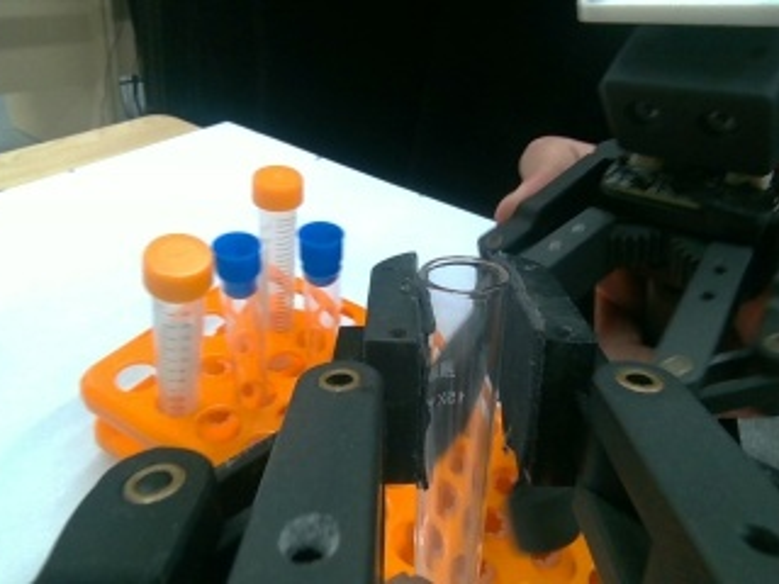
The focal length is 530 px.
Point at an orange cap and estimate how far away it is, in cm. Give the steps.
Location: (176, 254)
Edges: (178, 234), (178, 300)
Size in pixels = 300 − 234 = 66 px
Physical size ≈ 2.1 cm
Distance from the camera = focal length × physical size ÷ size in pixels = 530 × 2.1 ÷ 66 = 16.9 cm
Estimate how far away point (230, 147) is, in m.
0.543
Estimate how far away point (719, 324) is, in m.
0.120
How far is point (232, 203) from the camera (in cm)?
45.0
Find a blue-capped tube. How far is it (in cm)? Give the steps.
Location: (234, 246)
Edges: (224, 321), (263, 318)
Size in pixels = √((263 − 224)² + (321 − 318)²) = 39 px
Physical size ≈ 1.4 cm
Distance from the camera = focal length × physical size ÷ size in pixels = 530 × 1.4 ÷ 39 = 19.0 cm
